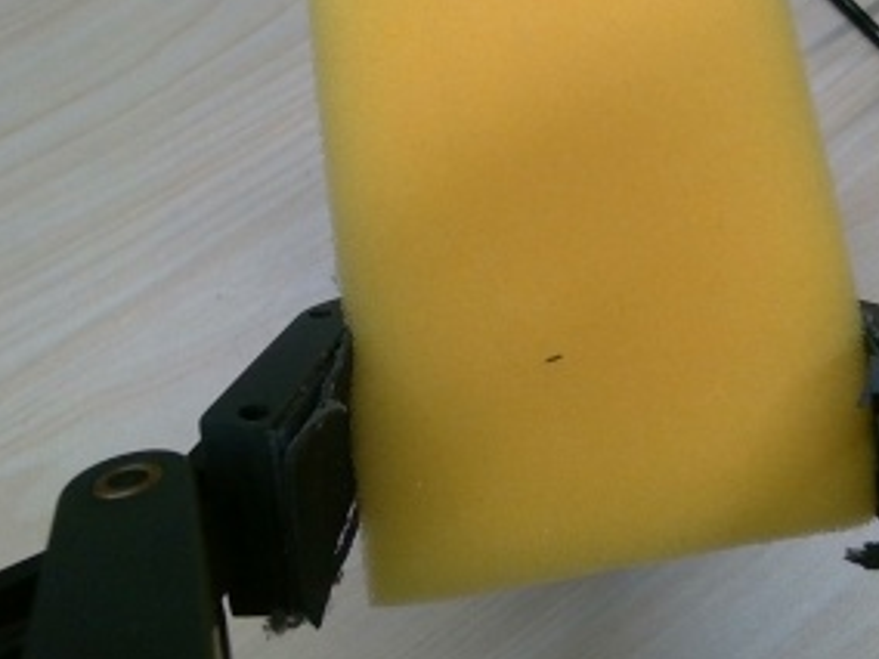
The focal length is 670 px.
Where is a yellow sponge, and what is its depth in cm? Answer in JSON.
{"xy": [611, 422], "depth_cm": 8.5}
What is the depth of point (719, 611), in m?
0.171
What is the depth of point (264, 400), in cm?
7.2
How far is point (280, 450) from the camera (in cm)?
6.7
